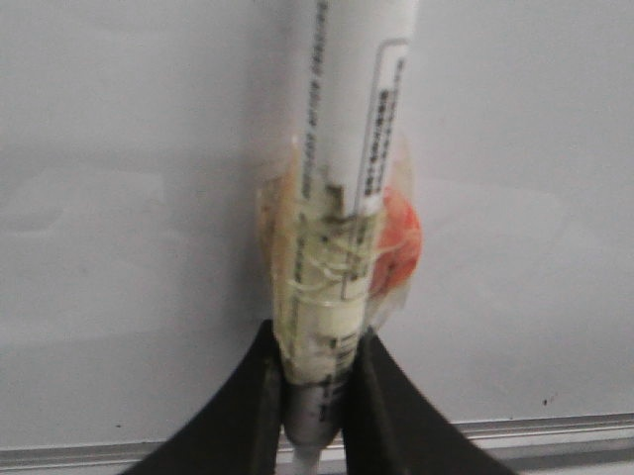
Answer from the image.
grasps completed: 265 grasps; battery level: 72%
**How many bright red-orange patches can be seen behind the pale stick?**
Just one

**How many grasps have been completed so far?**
265 grasps have been completed.

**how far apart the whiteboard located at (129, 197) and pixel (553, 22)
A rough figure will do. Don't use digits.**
eighty-seven millimetres

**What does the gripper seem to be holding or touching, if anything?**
A pale stick-like object with dark markings

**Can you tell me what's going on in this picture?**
A blurry white stick-like object with dark markings stands in front of a pale grey surface, with a red-orange item in what looks like clear wrapping behind it and dark, out-of-focus shapes at the bottom.

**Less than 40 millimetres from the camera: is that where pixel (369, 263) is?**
no

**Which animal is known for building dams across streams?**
Beavers are known for building dams across streams.

